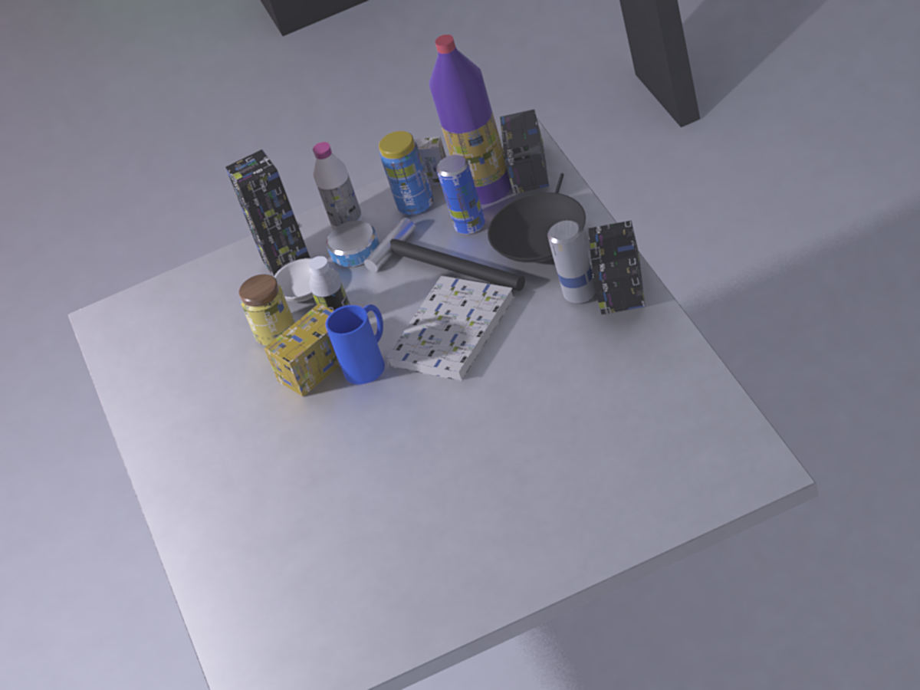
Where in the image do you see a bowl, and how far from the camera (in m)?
(531, 225), 3.406 m

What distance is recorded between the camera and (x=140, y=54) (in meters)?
5.56

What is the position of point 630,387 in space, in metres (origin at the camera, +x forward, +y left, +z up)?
(3.090, -0.255, -0.064)

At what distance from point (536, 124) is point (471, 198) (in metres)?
0.20

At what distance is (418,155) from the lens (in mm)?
3442

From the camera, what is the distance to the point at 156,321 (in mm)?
3458

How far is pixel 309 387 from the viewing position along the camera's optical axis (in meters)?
3.24

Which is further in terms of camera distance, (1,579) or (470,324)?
(1,579)

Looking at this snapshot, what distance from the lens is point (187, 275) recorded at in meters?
3.53

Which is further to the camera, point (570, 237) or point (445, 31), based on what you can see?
point (445, 31)

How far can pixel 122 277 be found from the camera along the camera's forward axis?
4.88 metres

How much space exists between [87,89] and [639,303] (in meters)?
2.69

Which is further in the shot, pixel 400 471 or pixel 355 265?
pixel 355 265

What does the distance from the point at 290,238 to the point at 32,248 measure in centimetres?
179.4

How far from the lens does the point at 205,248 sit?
4.88 m

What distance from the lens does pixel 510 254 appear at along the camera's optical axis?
3354mm

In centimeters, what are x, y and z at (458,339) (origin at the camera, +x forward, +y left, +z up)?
(322.3, 0.2, 0.9)

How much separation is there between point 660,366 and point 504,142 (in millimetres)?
566
